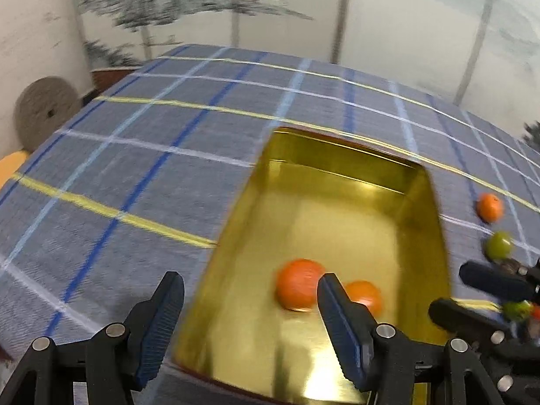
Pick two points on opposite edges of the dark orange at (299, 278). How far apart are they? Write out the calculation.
Actual size ≈ 3.7 cm
Edges: (290, 309), (306, 259)
Size in pixels = √((306 − 290)² + (309 − 259)²) = 52 px
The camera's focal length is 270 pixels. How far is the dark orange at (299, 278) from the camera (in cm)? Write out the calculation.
Distance = focal length × actual size / size in pixels = 270 × 3.7 / 52 = 19.2 cm
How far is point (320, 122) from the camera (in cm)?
36.3
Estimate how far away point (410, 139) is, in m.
0.355
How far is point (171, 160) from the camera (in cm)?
30.0
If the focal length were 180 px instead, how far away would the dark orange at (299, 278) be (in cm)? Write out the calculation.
Distance = focal length × actual size / size in pixels = 180 × 3.7 / 52 = 12.8 cm
